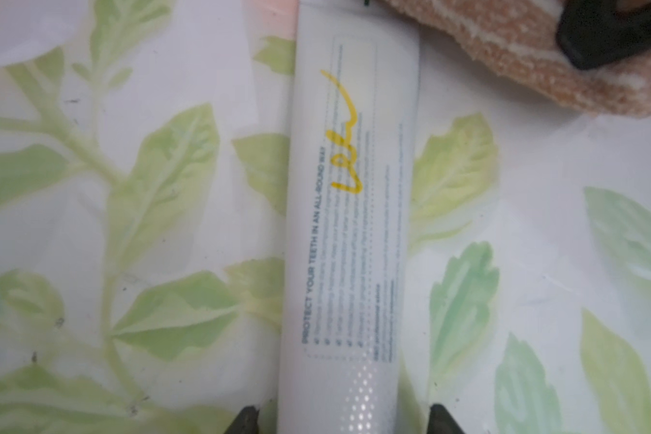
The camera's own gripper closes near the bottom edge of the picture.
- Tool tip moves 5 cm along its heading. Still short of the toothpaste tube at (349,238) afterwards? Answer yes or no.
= No.
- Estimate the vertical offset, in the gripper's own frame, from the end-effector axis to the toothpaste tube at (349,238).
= Up 4.6 cm.
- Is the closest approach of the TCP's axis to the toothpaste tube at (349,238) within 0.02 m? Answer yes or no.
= No.
